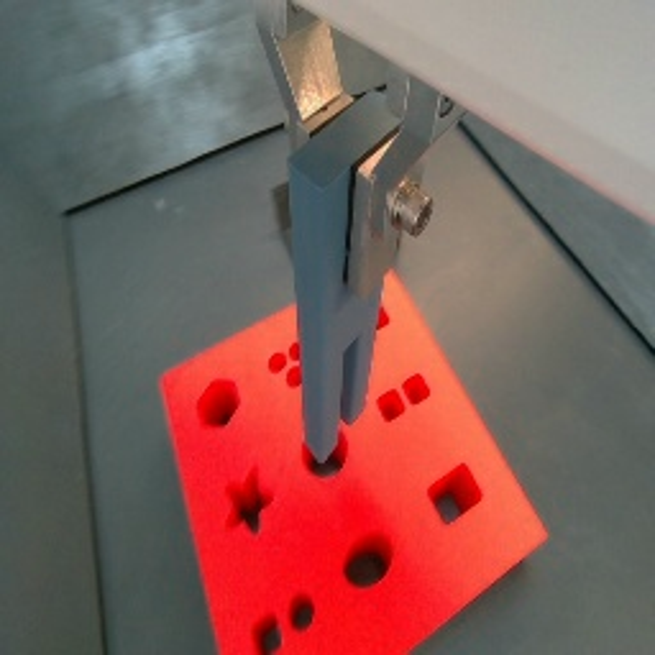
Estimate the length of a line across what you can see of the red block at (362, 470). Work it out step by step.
Physical size ~ 22.4 cm
Edges: (200, 560), (473, 409)
Apparent size = sqrt((473 - 200)**2 + (560 - 409)**2) = 312 px
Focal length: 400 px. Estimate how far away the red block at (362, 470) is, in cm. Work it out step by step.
Depth = focal length * physical size / apparent size = 400 * 22.4 / 312 = 28.7 cm
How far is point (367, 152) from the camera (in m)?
0.120
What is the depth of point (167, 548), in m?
0.330
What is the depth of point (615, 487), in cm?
34.1
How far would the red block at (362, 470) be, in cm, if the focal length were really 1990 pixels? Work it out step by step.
Depth = focal length * physical size / apparent size = 1990 * 22.4 / 312 = 142.9 cm
